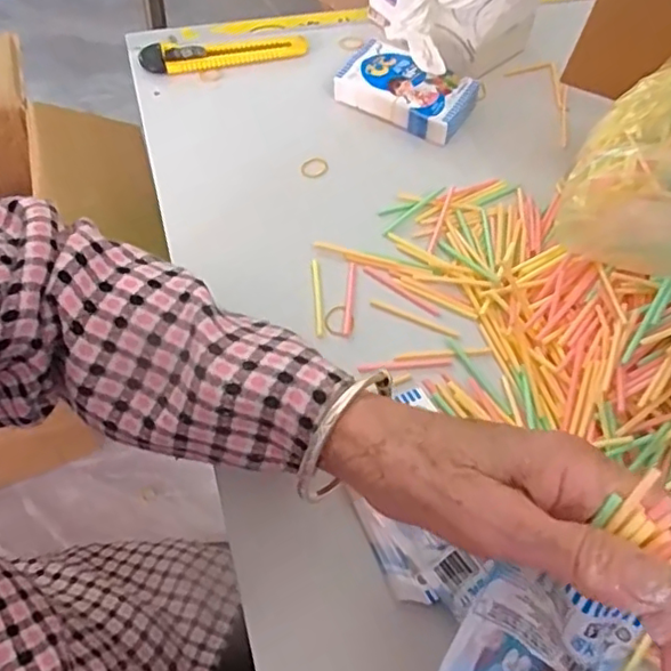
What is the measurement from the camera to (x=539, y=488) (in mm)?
235

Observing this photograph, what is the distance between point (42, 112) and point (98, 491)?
572 millimetres

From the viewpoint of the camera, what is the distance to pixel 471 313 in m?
0.445

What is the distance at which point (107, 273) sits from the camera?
31.2cm

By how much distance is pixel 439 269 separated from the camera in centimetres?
46.1

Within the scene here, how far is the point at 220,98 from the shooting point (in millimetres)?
567

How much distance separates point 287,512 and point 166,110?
1.228 ft

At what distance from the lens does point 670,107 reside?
1.502 feet

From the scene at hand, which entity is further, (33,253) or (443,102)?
(443,102)

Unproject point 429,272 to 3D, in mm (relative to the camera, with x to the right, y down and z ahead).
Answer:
(66, -44, 461)

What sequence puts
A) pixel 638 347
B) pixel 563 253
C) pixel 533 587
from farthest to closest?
pixel 563 253
pixel 638 347
pixel 533 587

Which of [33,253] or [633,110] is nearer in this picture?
[33,253]

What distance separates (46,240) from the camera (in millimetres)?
305

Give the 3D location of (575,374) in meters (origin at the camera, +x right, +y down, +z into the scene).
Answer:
(0.146, 0.024, 0.403)

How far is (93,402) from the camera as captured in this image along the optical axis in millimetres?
309

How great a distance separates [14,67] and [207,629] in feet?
2.086

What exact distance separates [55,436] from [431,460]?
671mm

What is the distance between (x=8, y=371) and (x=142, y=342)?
67mm

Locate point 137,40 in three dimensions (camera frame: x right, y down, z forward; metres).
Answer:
(-0.177, -0.264, 0.582)

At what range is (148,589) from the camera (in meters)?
0.474

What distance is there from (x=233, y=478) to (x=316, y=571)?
0.213ft

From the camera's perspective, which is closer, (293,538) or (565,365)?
(293,538)

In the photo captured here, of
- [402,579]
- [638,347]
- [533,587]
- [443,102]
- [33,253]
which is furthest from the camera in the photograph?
[443,102]
